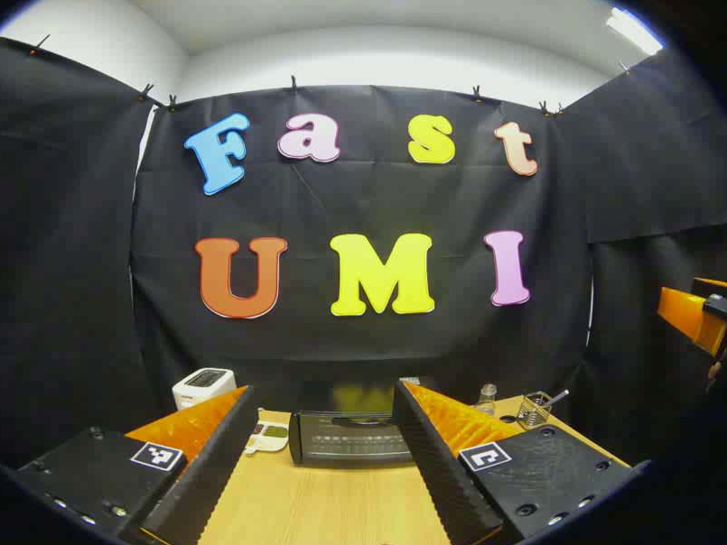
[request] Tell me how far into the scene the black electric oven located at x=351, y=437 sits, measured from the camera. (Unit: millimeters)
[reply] 525 millimeters
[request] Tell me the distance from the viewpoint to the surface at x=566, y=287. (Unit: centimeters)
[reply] 95.8 centimeters
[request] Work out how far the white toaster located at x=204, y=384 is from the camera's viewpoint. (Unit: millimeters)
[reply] 638 millimeters
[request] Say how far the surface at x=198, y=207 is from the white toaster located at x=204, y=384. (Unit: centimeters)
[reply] 67.3 centimeters
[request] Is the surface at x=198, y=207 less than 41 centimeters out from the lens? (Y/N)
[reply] N
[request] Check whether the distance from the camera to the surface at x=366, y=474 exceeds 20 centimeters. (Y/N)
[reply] Y
